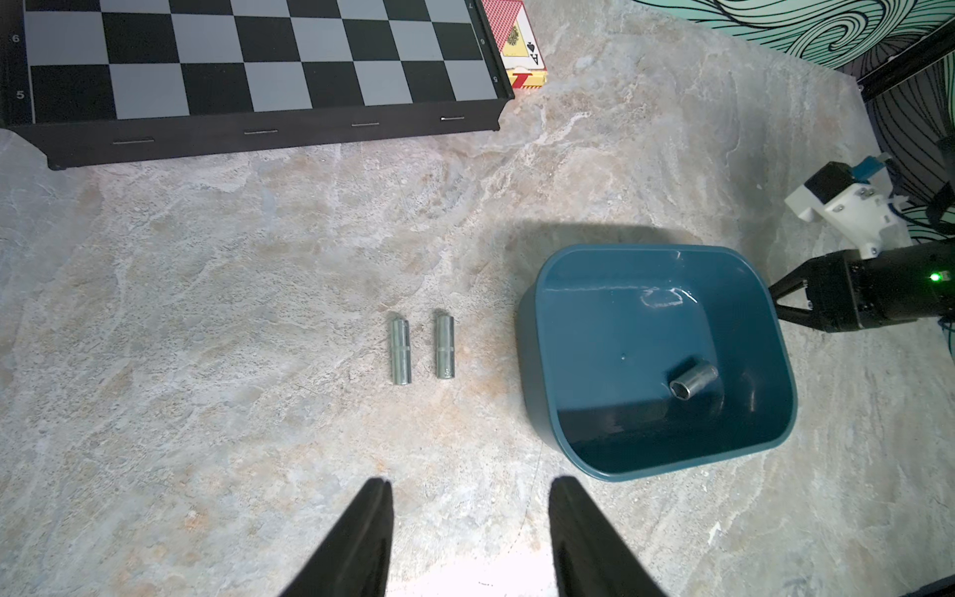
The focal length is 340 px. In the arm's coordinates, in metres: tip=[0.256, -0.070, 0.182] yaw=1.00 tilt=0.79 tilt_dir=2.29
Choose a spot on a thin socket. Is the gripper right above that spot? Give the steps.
Thin socket: at (445, 322)
Where the gripper would land: (411, 440)
Error right in the picture ≈ 0.022 m
Error up in the picture ≈ 0.086 m
Picture right, in the arm's axes = (cos(yaw), sin(yaw)) = (cos(1.00), sin(1.00)) = (0.540, 0.841)
Picture up, in the arm's axes = (-sin(yaw), cos(yaw)) = (-0.841, 0.540)
Move = error right × picture right + error up × picture up = 0.022 × (0.540, 0.841) + 0.086 × (-0.841, 0.540) = (-0.060, 0.065) m
Goal = tip + move = (0.256, -0.070) + (-0.060, 0.065) = (0.196, -0.005) m
Length of the move = √((-0.060)² + 0.065²) = 0.088 m
Lined up (within 0.02 m)? 0.088 ≥ 0.02, so no
